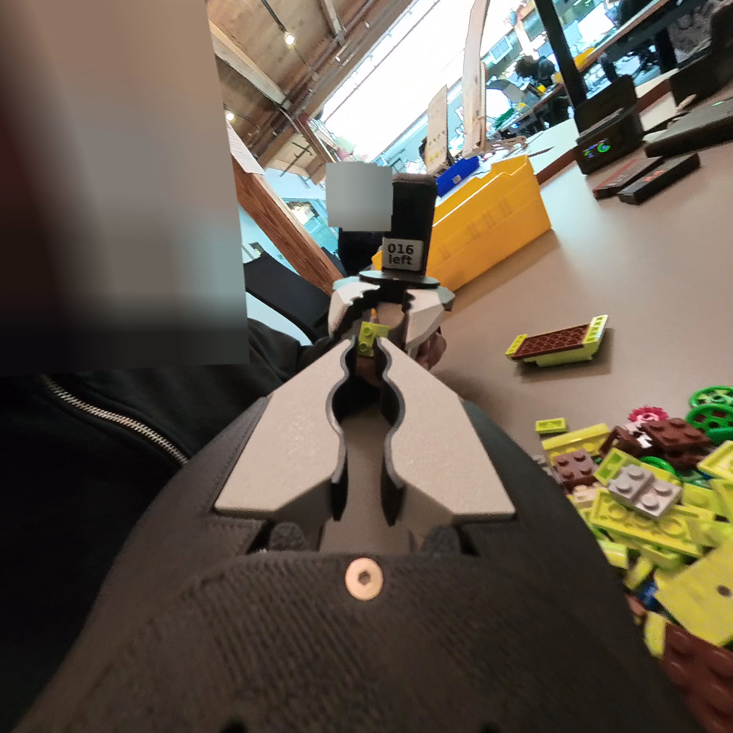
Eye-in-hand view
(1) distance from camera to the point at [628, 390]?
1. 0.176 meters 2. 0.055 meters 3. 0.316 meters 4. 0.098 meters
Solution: 1.
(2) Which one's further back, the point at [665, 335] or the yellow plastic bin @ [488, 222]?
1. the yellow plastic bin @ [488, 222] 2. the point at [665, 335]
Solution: 1.
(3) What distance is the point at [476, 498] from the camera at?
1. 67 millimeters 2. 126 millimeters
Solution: 1.
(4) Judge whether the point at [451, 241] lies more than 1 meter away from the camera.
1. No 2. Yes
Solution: 1.
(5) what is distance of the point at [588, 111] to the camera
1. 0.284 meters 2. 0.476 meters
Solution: 2.
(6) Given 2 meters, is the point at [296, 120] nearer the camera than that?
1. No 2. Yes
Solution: 1.
